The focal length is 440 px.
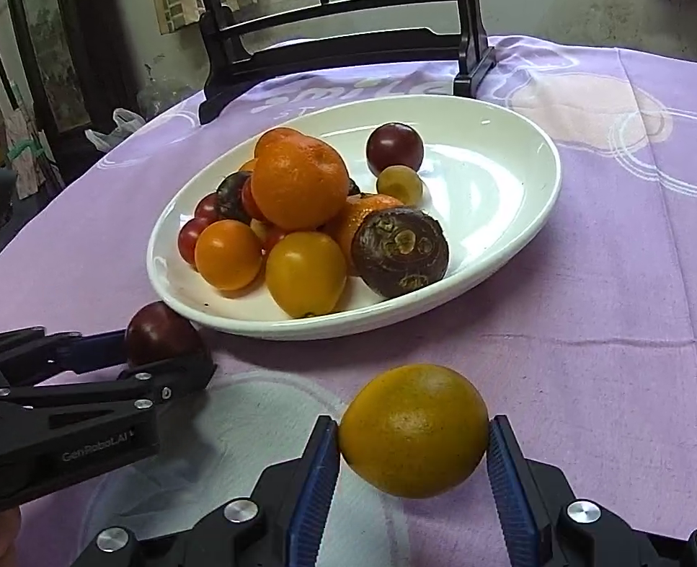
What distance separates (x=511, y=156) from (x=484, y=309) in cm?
12.1

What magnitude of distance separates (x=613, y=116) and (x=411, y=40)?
242 mm

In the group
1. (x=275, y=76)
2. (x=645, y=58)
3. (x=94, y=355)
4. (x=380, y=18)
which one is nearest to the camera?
(x=94, y=355)

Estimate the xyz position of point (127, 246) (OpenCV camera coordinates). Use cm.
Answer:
(-18.2, -3.2, 33.3)

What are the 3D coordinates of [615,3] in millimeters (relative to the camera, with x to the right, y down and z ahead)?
(565, -653, 723)

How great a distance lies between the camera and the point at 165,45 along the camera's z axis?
131.5 cm

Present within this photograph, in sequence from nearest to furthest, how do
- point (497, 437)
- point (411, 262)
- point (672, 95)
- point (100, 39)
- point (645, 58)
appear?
point (497, 437), point (411, 262), point (672, 95), point (645, 58), point (100, 39)

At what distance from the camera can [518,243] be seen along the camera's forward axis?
0.570 feet

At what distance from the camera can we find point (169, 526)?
155mm

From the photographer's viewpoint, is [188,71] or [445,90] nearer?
[445,90]

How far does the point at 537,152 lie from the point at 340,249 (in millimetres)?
138

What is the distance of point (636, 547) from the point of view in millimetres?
54

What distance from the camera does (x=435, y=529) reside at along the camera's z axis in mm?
133

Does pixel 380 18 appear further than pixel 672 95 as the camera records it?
Yes

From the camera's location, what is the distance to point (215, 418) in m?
0.19

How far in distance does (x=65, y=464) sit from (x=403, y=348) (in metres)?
0.14

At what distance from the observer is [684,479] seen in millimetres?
114

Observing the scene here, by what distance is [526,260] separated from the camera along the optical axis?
0.22 metres

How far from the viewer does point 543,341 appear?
17.9 cm

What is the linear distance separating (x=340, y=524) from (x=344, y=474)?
0.065ft

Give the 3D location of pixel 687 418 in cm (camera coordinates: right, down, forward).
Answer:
(13.1, 5.2, 13.0)

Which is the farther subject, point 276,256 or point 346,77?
point 346,77

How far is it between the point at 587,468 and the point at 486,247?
0.12 metres
